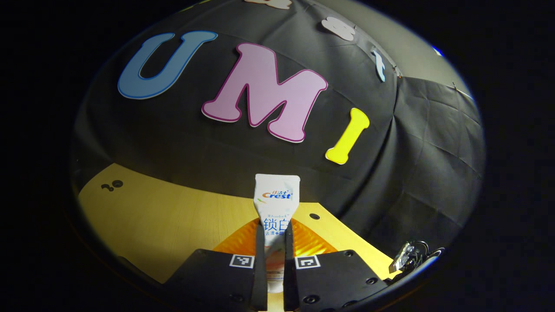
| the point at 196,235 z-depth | 10.5 inches |
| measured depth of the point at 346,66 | 16.7 inches |
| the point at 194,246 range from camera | 9.0 inches |
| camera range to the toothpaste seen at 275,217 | 4.7 inches |
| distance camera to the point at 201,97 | 12.9 inches |
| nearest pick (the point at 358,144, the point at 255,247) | the point at 255,247 |
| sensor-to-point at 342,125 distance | 21.4 inches |
